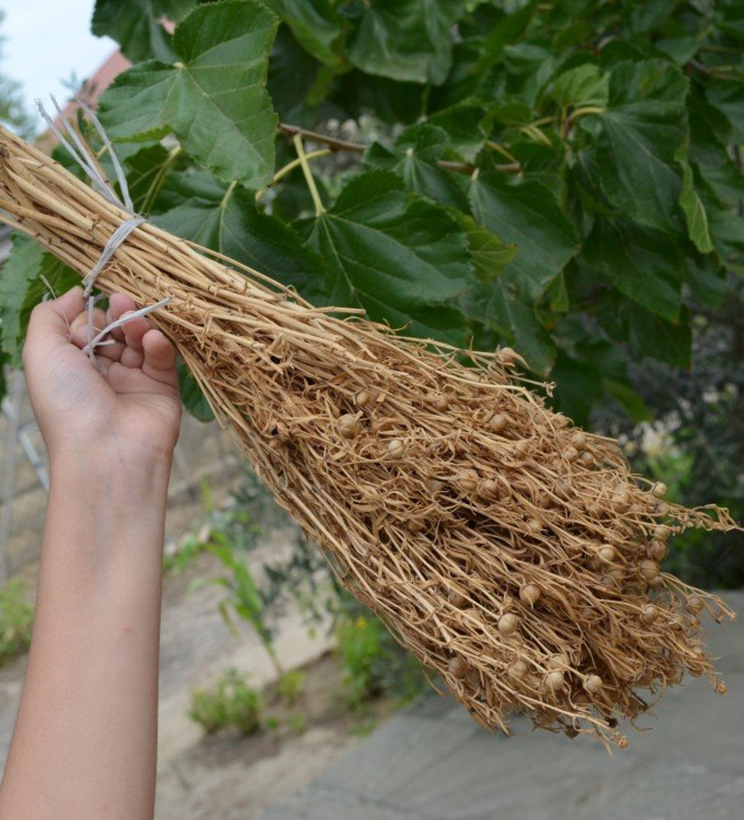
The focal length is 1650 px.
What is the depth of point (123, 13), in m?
0.998
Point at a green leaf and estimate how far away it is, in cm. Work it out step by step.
Pixel: (641, 142)
Endpoints: (640, 224), (643, 61)
Span in the image = √((643 - 640)² + (224 - 61)²) = 163 px
Actual span ≈ 9.4 cm
Depth = focal length × actual span / span in the image = 1650 × 9.4 / 163 = 95.2 cm
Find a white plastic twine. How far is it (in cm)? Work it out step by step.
Pixel: (115, 200)
Endpoints: (78, 97), (97, 367)
Span in the image = √((97 - 78)² + (367 - 97)²) = 271 px
Actual span ≈ 13.2 cm
Depth = focal length × actual span / span in the image = 1650 × 13.2 / 271 = 80.4 cm
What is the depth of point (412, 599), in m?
0.723
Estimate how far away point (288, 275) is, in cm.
85.1
